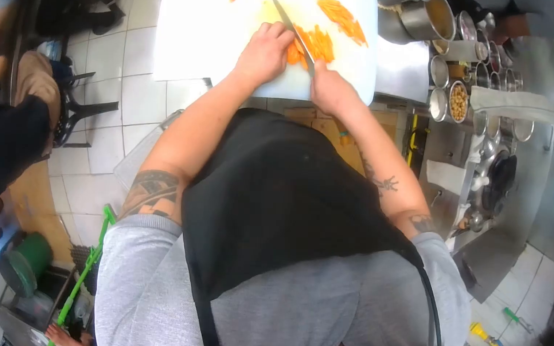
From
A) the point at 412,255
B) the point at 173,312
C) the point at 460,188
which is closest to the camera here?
the point at 173,312

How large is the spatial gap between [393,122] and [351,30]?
4.109ft

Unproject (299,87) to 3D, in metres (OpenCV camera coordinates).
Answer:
(0.048, -0.187, 0.464)

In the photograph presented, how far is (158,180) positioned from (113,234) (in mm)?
83

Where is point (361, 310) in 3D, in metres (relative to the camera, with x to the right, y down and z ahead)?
(0.069, 0.111, 0.147)

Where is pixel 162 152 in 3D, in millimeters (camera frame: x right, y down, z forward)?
(-145, -25, 257)

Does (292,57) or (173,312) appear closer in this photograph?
(173,312)

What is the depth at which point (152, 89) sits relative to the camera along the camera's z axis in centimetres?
108.8

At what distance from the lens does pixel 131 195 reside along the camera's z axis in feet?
0.711

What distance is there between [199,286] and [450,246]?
4.794 ft

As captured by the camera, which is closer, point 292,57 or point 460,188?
point 292,57

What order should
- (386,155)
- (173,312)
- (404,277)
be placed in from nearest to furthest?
(173,312) < (404,277) < (386,155)

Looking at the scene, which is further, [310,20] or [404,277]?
[310,20]

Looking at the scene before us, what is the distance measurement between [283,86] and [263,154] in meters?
0.250

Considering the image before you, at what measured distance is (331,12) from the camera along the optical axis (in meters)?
0.408

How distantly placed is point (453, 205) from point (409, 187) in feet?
4.054

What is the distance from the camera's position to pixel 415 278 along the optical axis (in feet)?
0.579

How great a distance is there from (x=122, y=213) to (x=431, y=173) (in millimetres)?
1500

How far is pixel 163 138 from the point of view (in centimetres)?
27.0

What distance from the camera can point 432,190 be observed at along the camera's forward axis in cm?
116.9

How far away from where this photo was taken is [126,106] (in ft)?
3.480

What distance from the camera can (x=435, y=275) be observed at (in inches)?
7.41

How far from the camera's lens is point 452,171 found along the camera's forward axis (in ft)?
3.355
